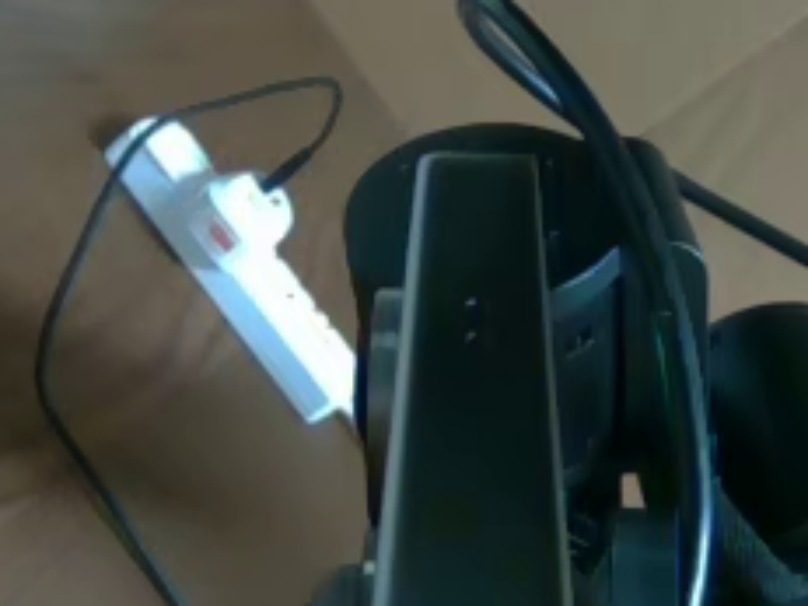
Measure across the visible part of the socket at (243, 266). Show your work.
Physical size ≈ 6.0 cm
Opposite edges: (208, 295), (287, 232)
Size in the image = √((287 − 208)² + (295 − 232)²) = 101 px
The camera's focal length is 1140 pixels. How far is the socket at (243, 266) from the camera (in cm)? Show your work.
Distance from the camera = focal length × physical size ÷ size in the image = 1140 × 6.0 ÷ 101 = 67.7 cm
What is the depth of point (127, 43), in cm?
77.7
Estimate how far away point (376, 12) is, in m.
1.069
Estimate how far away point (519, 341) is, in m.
0.096
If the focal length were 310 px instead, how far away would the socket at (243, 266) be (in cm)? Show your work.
Distance from the camera = focal length × physical size ÷ size in the image = 310 × 6.0 ÷ 101 = 18.4 cm
